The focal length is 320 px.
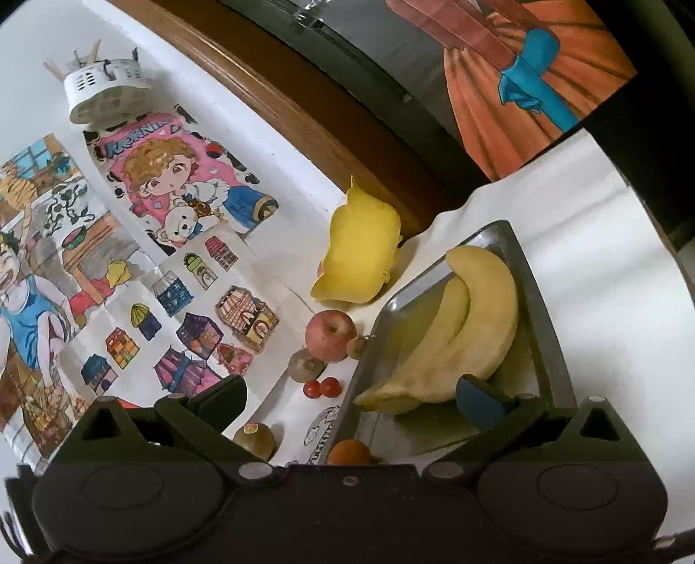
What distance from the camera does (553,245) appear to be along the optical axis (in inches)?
9.29

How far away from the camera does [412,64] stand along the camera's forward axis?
0.63 meters

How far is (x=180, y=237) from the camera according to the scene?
18.98 inches

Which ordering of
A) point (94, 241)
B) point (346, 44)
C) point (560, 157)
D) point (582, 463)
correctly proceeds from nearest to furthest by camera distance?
point (582, 463) < point (560, 157) < point (94, 241) < point (346, 44)

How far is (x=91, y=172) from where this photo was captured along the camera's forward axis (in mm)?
402

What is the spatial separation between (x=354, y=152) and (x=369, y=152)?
0.05 m

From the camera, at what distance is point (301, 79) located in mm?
620

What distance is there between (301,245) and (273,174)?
18.2cm

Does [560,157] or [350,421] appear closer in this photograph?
[350,421]

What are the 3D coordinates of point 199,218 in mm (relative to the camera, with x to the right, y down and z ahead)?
(-264, -141, 515)

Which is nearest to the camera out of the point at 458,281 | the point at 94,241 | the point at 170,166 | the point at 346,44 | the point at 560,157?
the point at 458,281

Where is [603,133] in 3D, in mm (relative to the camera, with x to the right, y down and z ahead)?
(654, -428, 565)

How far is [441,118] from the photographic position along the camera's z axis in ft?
2.25

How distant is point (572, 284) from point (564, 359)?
6.5 centimetres

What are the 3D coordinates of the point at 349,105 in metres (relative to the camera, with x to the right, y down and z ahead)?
(-0.003, -0.463, 0.679)

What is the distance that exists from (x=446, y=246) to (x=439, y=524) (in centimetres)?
45.2

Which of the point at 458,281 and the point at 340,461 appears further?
the point at 458,281

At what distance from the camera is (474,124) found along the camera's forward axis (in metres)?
0.67

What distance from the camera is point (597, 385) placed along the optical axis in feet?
0.41

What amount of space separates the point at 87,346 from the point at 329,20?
0.88 metres

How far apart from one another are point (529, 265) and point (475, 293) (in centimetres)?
5.3

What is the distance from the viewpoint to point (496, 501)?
1.72 inches
